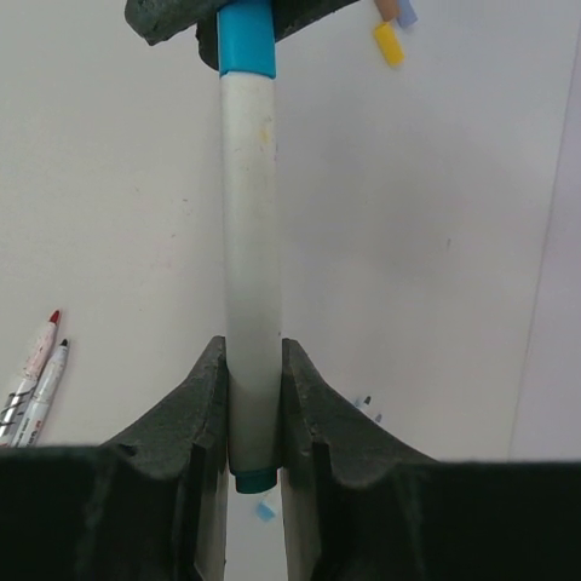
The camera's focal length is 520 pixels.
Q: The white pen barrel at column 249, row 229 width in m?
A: 0.011
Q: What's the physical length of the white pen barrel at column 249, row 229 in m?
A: 0.083
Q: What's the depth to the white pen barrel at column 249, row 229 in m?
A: 0.110
